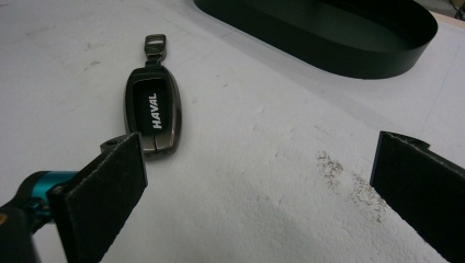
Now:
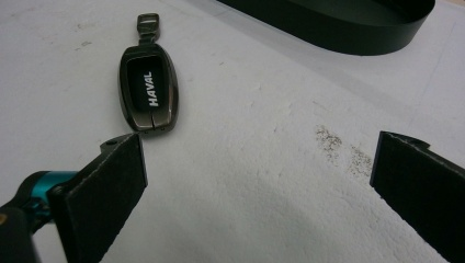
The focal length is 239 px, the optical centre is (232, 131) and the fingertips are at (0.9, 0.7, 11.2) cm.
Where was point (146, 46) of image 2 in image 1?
[152, 68]
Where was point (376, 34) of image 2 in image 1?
[379, 59]
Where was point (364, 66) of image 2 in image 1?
[367, 90]
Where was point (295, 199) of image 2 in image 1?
[295, 228]
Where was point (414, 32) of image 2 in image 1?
[416, 57]
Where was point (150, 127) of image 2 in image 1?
[153, 150]
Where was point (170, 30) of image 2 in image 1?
[176, 50]
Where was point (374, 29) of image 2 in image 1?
[376, 54]
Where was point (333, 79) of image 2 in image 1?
[336, 103]
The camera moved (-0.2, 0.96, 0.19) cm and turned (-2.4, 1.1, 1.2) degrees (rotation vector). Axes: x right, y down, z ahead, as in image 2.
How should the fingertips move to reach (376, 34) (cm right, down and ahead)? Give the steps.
Match in image 1: (379, 59)
Lens distortion: small
Corrected for the turn = (379, 59) rotated by (2.4, -1.1, -1.2) degrees = (373, 46)
Parallax in y = 46 - 34 = 12 px
Pixels from centre = 46 - 131 = -85 px
Depth = (focal length * move down - pixels from centre * move ahead) / parallax = (239 * 0.96 - (-85) * 0.19) / 12 = (229.44 - (-16.15)) / 12 = 245.59 / 12 = 20.5 cm
Right of the camera ~ 12.6 cm
Down from the camera ~ -8.3 cm
Offset = (right, down, depth) - fingertips = (12.6, -8.3, 20.5) - (0.9, 0.7, 11.2) = (11.7, -9.0, 9.3) cm
Between the fingers? no
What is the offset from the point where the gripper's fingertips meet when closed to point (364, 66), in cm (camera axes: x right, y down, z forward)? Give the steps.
Match in image 1: (367, 90)
Lens distortion: small
Corrected for the turn = (367, 90) rotated by (2.4, -1.1, -1.2) degrees = (361, 77)
Parallax in y = 77 - 66 = 11 px
Pixels from centre = 77 - 131 = -54 px
Depth = (focal length * move down - pixels from centre * move ahead) / parallax = (239 * 0.96 - (-54) * 0.19) / 11 = (229.44 - (-10.26)) / 11 = 239.7 / 11 = 21.8 cm
Right of the camera = (x - centre x) * depth / focal length = (364 - 232) * 21.8 / 239 = 12.0 cm
Down from the camera = (y - centre y) * depth / focal length = (66 - 131) * 21.8 / 239 = -5.9 cm
Offset = (right, down, depth) - fingertips = (12.0, -5.9, 21.8) - (0.9, 0.7, 11.2) = (11.1, -6.6, 10.6) cm
Between the fingers? no
